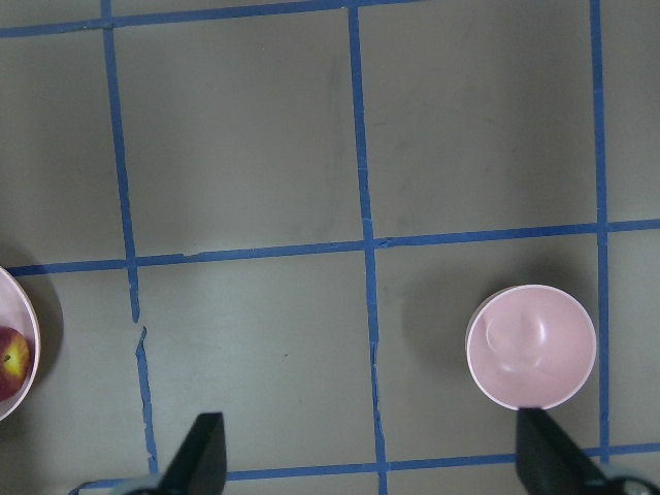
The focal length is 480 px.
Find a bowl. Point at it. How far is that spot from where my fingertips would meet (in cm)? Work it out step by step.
Where the fingertips would meet: at (367, 421), depth: about 16.0 cm
Bowl: at (530, 339), depth: about 48.9 cm
Ahead = object depth - fingertip depth = 48.9 - 16.0 = 32.9 cm
Right of the fingertips: about 19.1 cm
Down from the fingertips: about 3.5 cm
Total distance = sqrt(ahead^2 + right^2 + down^2) = sqrt(32.9^2 + 19.1^2 + 3.5^2) = 38.2 cm
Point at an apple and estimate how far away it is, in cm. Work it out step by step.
Pixel: (14, 351)
Edges: (15, 330), (15, 393)
Apparent size = 393 - 330 = 63 px
True size: about 6.2 cm
Distance from the camera = focal length * true size / apparent size = 480 * 6.2 / 63 = 47.2 cm
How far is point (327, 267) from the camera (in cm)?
48.9
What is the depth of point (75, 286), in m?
0.49
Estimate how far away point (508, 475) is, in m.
0.51
